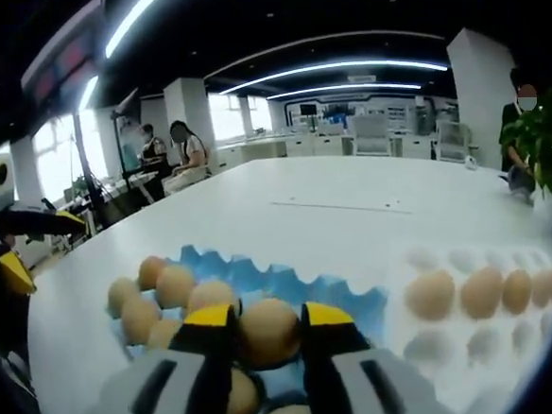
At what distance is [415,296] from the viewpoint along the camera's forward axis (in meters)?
0.105

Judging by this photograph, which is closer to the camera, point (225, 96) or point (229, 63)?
point (229, 63)

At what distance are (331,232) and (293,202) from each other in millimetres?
148

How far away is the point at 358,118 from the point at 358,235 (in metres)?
2.240

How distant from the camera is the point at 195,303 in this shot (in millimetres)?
121

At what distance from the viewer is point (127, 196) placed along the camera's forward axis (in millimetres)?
1590

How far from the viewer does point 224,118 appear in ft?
17.128

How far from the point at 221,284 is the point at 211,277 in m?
0.073

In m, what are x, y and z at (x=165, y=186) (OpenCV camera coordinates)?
(-1.234, -0.237, 1.979)

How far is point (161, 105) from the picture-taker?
4024 mm

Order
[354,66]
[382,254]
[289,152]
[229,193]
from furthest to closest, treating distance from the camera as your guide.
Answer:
[354,66] > [289,152] > [229,193] > [382,254]

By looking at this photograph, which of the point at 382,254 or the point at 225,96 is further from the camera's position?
the point at 225,96

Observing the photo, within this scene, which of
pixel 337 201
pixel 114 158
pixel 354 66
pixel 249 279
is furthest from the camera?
pixel 354 66

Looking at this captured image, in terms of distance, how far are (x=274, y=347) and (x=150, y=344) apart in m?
0.085

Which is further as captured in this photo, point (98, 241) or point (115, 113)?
point (115, 113)

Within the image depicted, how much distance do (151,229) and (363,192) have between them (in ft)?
1.600

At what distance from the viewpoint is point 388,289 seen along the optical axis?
12.7 centimetres

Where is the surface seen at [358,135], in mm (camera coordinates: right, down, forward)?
(991, -855, 2119)

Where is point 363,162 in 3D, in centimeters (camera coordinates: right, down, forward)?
(34.7, -17.9, 71.9)

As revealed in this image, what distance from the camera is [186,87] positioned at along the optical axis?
3.375 metres

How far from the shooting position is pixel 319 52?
10.804 feet

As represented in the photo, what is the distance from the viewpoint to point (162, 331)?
0.094 m

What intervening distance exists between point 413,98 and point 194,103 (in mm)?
6850
